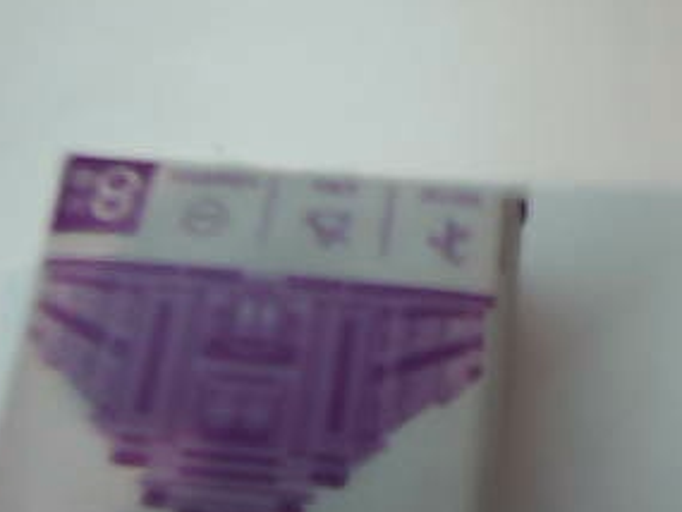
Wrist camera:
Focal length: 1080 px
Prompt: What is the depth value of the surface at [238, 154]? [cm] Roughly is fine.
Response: Estimated at 16 centimetres.

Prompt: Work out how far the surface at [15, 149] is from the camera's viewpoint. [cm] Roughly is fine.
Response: 16 centimetres from the camera.

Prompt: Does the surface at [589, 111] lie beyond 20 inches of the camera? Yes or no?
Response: No

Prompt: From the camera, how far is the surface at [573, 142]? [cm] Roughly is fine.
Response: The surface at [573, 142] sits about 15 centimetres away.

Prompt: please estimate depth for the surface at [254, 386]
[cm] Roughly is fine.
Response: Maybe 11 centimetres.

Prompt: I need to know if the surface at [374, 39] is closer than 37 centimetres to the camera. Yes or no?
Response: Yes

